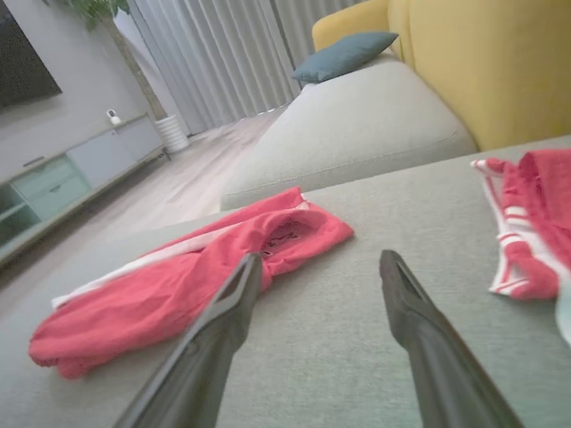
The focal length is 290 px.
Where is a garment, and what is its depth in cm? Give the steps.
Location: (173, 285)
Edges: (32, 359), (326, 211)
Span in pixels = √((326 - 32)² + (359 - 211)²) = 329 px
Real span ≈ 27.9 cm
Depth = focal length · real span / span in pixels = 290 · 27.9 / 329 = 24.6 cm
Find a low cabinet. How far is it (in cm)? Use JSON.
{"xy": [54, 178], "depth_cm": 193.3}
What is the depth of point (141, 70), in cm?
297.1
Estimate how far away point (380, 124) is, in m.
0.615
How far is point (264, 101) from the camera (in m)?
3.612
